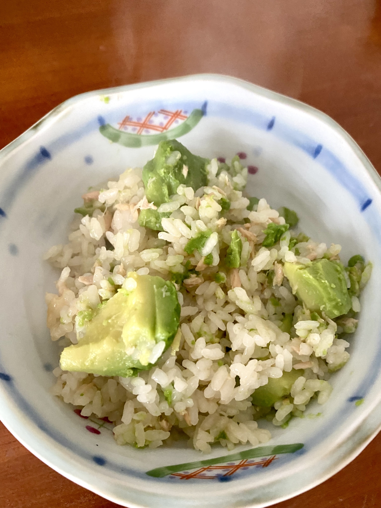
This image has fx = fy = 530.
> Sanity check: how long is the avocado chunk at x=128, y=330 really? Report lengths in inches. Digits only.
1.7
> Compare the avocado chunk at x=128, y=330 with the mixed rice dish at x=197, y=307: which one is closer to the camera?
avocado chunk
> How wide does the mixed rice dish at x=197, y=307 measure? Report lengths in inches. Digits only.
4.4
> Give your best guess for how wide the avocado chunk at x=128, y=330 is. Report lengths in inches. Digits only.
1.0
